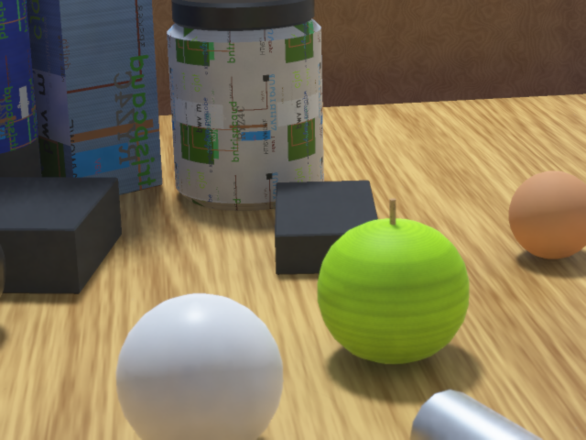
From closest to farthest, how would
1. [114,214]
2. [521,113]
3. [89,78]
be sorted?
[114,214], [89,78], [521,113]

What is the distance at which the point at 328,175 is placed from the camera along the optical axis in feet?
2.56

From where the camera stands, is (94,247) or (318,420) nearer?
(318,420)

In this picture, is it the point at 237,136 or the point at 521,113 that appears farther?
the point at 521,113

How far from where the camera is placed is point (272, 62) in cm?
68.5

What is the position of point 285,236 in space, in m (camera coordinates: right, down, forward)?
(-0.004, 0.008, 0.605)

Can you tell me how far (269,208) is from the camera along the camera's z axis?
714 millimetres

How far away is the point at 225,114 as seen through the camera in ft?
2.27

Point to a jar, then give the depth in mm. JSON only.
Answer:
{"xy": [244, 100], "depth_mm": 688}

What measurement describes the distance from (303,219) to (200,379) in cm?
23.1

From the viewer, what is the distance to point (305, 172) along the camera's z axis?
716mm

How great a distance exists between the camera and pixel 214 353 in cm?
40.8

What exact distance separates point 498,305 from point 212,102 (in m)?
0.21

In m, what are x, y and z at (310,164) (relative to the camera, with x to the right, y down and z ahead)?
(0.010, -0.031, 0.718)

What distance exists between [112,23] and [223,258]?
0.17m

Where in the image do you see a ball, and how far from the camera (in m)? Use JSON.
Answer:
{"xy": [549, 214], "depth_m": 0.599}

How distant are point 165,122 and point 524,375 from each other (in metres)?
0.49

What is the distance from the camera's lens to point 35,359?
522 millimetres

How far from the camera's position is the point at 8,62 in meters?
0.68
